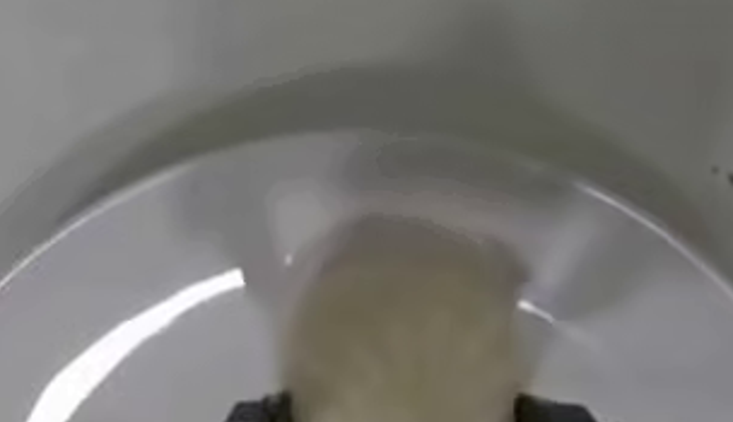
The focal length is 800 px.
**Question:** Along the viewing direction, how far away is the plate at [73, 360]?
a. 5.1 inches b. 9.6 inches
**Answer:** b. 9.6 inches

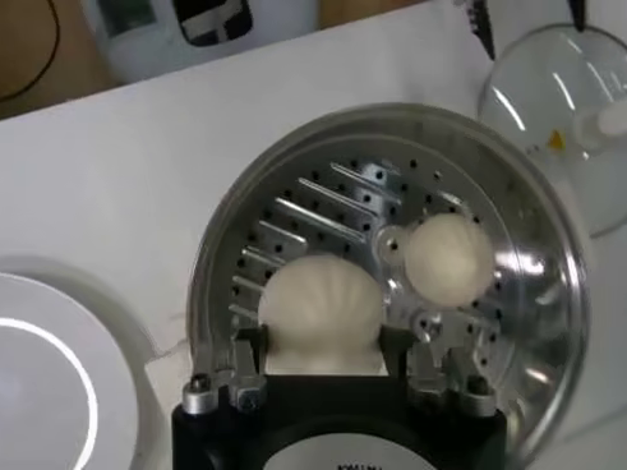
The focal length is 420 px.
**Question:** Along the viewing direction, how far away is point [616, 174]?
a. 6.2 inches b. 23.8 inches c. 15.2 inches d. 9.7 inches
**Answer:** b. 23.8 inches

